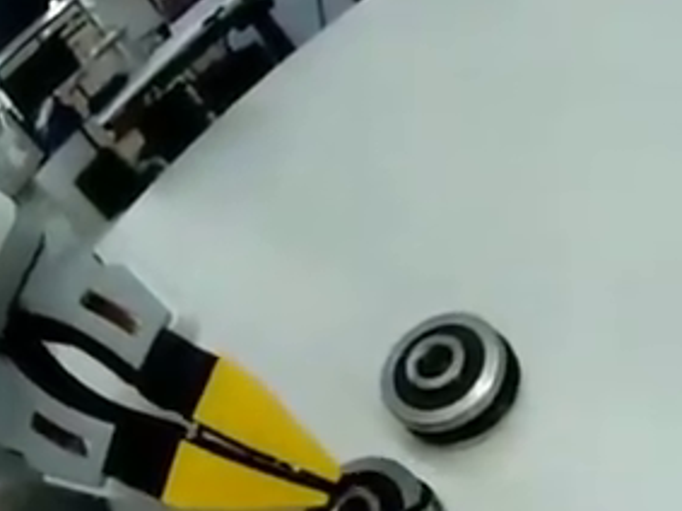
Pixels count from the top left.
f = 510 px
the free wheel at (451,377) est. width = 40 millimetres
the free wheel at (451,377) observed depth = 148 millimetres
